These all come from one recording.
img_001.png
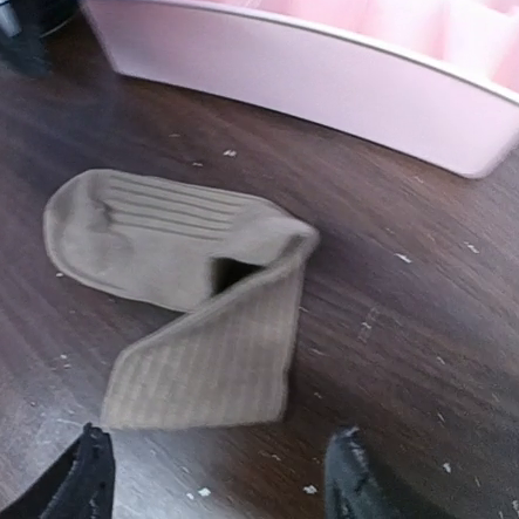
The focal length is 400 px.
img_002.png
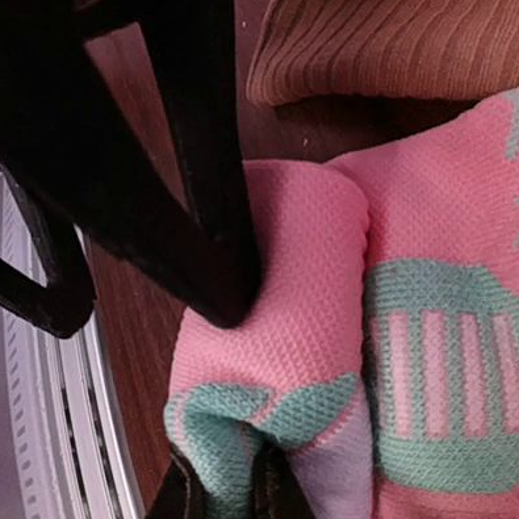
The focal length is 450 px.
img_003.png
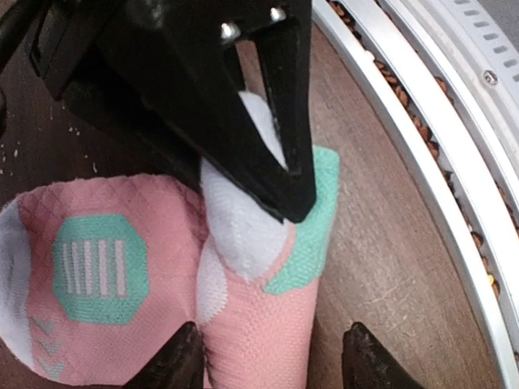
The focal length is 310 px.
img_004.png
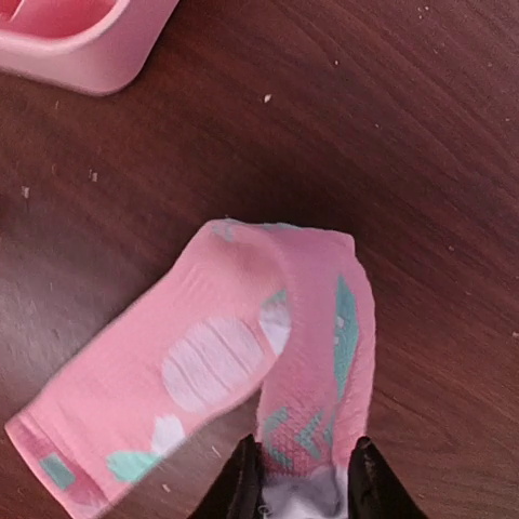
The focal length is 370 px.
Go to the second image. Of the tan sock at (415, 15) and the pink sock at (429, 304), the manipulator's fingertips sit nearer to the pink sock.
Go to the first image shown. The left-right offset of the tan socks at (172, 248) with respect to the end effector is 1 inch to the left.
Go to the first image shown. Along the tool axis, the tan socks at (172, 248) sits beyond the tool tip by 5 inches.
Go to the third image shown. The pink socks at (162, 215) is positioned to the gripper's left.
